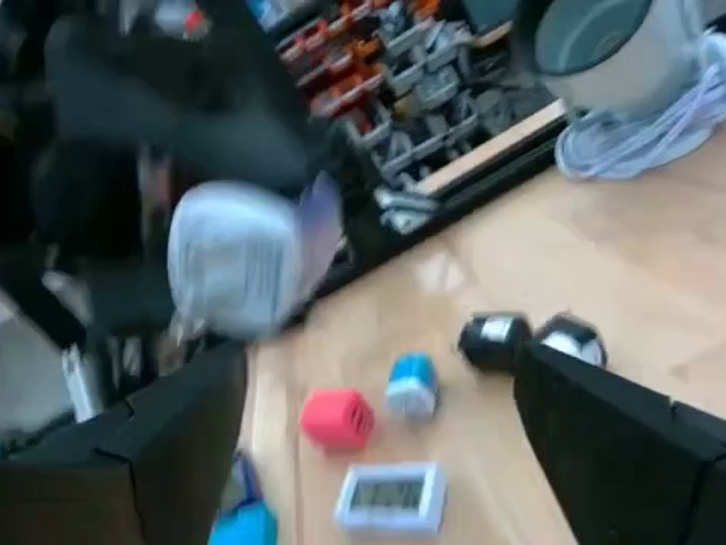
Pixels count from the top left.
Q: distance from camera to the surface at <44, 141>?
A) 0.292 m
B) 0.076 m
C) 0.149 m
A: C)
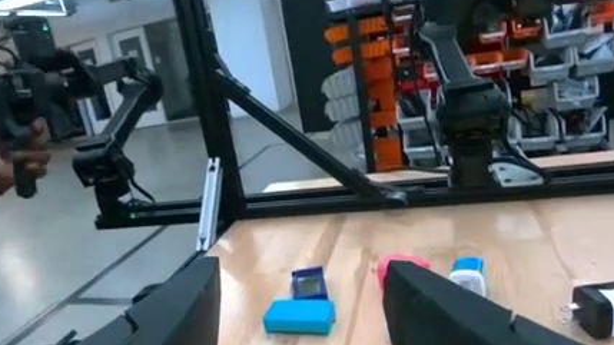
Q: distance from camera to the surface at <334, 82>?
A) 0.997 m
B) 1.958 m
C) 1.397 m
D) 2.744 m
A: D)
